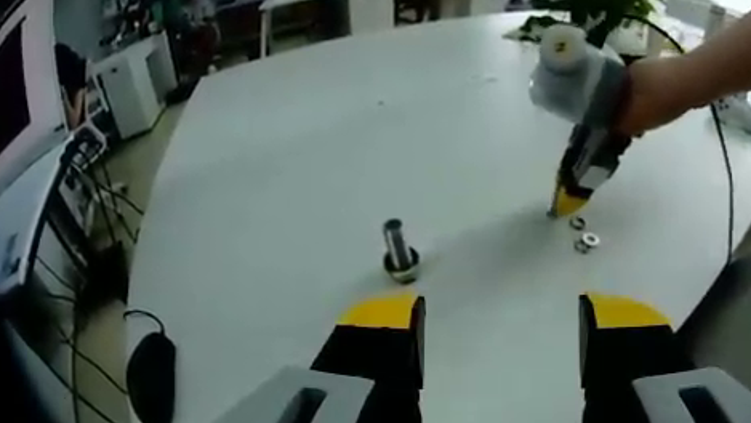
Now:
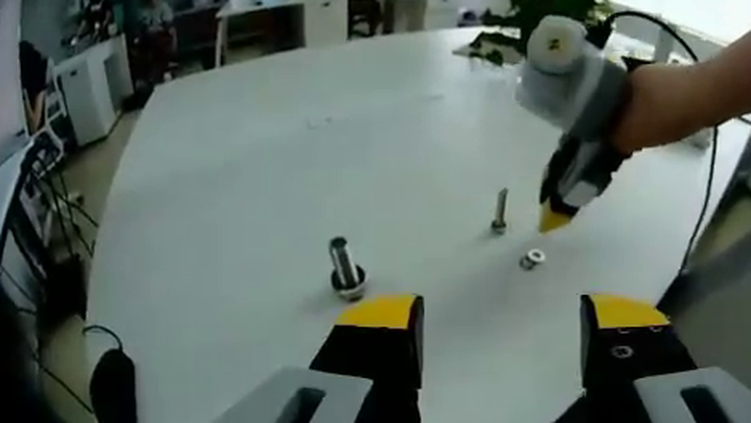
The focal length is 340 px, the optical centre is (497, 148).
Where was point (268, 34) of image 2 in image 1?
[313, 24]
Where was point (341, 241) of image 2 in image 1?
[396, 222]
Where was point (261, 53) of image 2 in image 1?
[307, 42]
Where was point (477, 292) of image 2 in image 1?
[528, 276]
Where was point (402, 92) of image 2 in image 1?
[453, 76]
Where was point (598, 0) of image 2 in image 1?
out of view
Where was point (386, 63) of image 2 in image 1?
[435, 48]
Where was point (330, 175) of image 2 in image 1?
[381, 159]
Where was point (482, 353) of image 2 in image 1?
[530, 338]
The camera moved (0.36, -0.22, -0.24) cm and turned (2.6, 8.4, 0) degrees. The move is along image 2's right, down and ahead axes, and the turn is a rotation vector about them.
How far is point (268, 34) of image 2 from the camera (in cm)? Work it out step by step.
Same point in image 1: (313, 24)
Lens distortion: too large to triangulate
Estimated depth ≈ 351.0 cm
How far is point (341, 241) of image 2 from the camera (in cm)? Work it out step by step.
Same point in image 1: (396, 222)
Lens distortion: too large to triangulate
Estimated depth ≈ 25.8 cm
